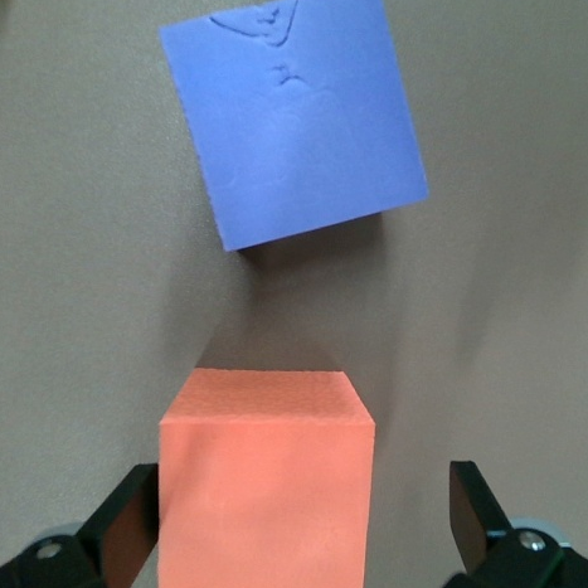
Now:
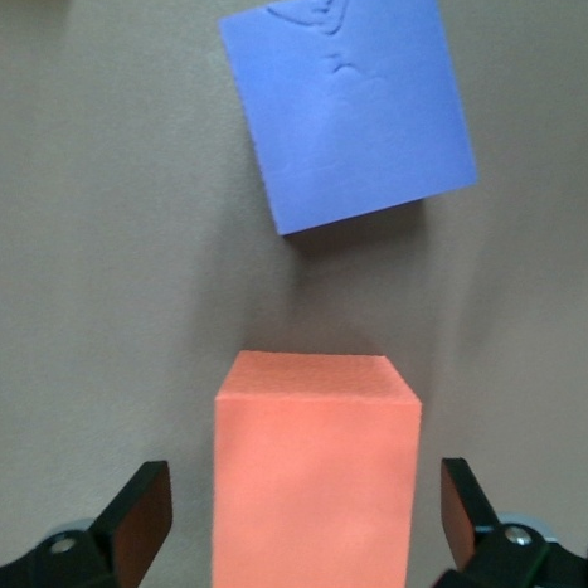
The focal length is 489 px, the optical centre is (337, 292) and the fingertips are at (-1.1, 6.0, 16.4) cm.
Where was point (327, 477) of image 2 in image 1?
[280, 500]
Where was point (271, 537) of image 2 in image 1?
[221, 564]
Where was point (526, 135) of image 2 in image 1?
[484, 147]
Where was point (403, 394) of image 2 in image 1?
[357, 414]
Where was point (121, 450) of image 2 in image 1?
[68, 475]
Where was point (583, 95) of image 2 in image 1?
[541, 106]
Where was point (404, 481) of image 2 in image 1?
[359, 502]
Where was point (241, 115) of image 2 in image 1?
[186, 127]
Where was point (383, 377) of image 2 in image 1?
[339, 394]
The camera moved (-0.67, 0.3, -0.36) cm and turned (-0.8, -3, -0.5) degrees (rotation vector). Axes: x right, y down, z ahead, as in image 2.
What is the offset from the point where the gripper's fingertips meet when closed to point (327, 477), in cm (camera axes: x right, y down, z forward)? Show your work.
Match in image 1: (280, 500)
Lens distortion: small
Without the rotation = (280, 500) rotated by (0.8, 3, 0.5) degrees = (304, 491)
Shift in x = 304 - 327 = -23 px
Pixels from centre = 304 - 337 = -33 px
Depth = (focal length · move right - pixels from centre · move ahead) / shift = (489 · (-0.67) - (-33) · (-0.36)) / (-23) = (-327.63 - 11.88) / (-23) = -339.51 / (-23) = 14.8 cm
Right of the camera = (x - centre x) · depth / focal length = (327 - 337) · 14.8 / 489 = -0.3 cm
Down from the camera = (y - centre y) · depth / focal length = (477 - 292) · 14.8 / 489 = 5.6 cm
Offset = (right, down, depth) - fingertips = (-0.3, 5.6, 14.8) - (-1.1, 6.0, 16.4) = (0.8, -0.4, -1.6) cm
Between the fingers? yes
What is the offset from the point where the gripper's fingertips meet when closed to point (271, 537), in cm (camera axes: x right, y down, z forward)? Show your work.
Match in image 1: (221, 564)
Lens distortion: small
Without the rotation = (221, 564) rotated by (0.8, 3, 0.5) degrees = (246, 551)
Shift in x = 246 - 271 = -25 px
Pixels from centre = 246 - 337 = -91 px
Depth = (focal length · move right - pixels from centre · move ahead) / shift = (489 · (-0.67) - (-91) · (-0.36)) / (-25) = (-327.63 - 32.76) / (-25) = -360.39 / (-25) = 14.4 cm
Right of the camera = (x - centre x) · depth / focal length = (271 - 337) · 14.4 / 489 = -1.9 cm
Down from the camera = (y - centre y) · depth / focal length = (537 - 292) · 14.4 / 489 = 7.2 cm
Offset = (right, down, depth) - fingertips = (-1.9, 7.2, 14.4) - (-1.1, 6.0, 16.4) = (-0.8, 1.2, -2.0) cm
Between the fingers? maybe
